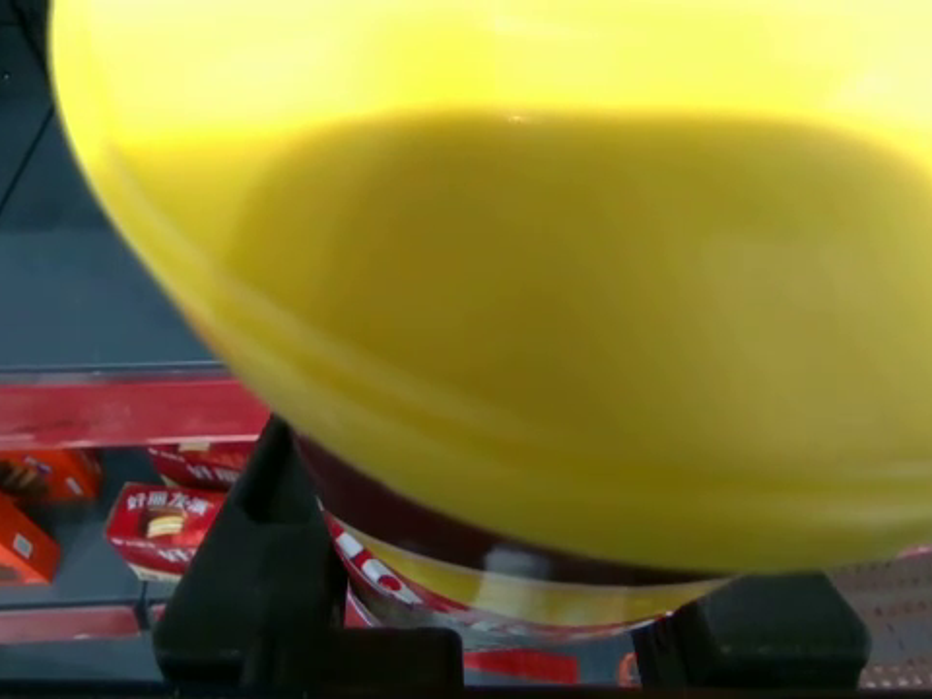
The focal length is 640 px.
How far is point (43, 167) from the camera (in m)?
0.463
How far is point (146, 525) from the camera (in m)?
0.624
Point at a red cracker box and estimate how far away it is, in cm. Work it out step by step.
Position in the image: (164, 515)
Opposite edges: (134, 567), (178, 487)
Size in the image = √((178 - 134)² + (567 - 487)²) = 91 px
Actual size ≈ 9.3 cm
Distance from the camera = focal length × actual size / size in the image = 640 × 9.3 / 91 = 65.4 cm
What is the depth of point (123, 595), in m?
0.672
